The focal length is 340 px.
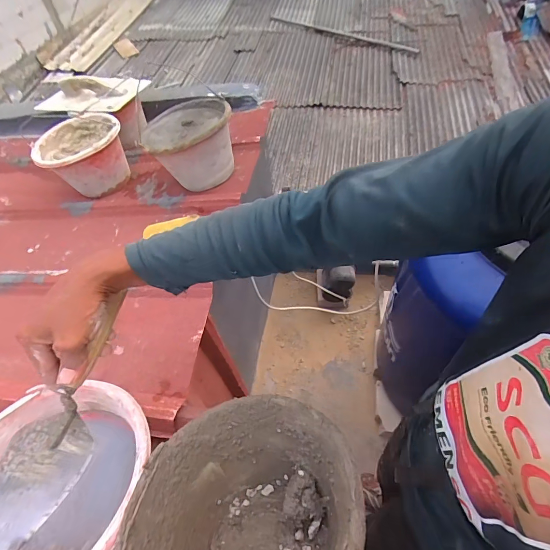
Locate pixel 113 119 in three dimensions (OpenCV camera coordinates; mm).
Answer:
(-445, -431, 969)

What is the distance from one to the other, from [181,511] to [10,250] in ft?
2.784

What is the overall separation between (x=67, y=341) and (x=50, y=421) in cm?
14.0

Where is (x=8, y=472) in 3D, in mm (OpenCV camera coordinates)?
(-280, 209, 374)

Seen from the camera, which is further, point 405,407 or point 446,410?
point 405,407

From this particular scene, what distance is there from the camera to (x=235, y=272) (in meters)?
0.386

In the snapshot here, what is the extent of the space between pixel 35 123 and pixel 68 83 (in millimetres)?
370

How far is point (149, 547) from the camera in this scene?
371mm

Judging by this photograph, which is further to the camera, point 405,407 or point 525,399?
point 405,407

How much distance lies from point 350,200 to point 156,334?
49.6 centimetres

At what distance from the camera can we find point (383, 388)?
133.7cm

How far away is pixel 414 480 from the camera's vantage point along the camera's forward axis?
46.6 centimetres

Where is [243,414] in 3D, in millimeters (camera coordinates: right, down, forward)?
(-42, 186, 459)

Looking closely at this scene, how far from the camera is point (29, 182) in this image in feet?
3.751

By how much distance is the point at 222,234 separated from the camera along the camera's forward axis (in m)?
0.360

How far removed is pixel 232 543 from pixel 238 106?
1.175 m

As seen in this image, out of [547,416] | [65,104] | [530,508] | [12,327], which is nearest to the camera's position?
[547,416]

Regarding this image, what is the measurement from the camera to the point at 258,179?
56.23 inches

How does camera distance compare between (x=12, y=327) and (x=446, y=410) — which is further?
(x=12, y=327)

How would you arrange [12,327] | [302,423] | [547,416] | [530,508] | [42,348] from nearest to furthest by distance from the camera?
[547,416] < [530,508] < [42,348] < [302,423] < [12,327]

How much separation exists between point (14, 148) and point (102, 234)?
0.754 meters

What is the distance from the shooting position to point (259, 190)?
144.9 cm

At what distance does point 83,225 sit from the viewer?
93.7cm
